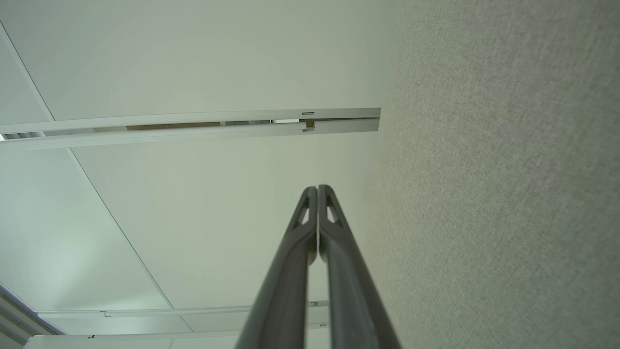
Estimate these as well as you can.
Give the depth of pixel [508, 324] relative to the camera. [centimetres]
I'd say 15.5 cm.
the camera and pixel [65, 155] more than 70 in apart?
no
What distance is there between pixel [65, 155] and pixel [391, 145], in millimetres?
Roughly 1025 mm.
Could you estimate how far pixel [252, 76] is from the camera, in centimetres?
I'd say 66.1 cm.
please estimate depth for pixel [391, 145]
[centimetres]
I'd estimate 34.8 cm.
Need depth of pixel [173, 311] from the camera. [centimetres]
I'd estimate 127.8 cm.
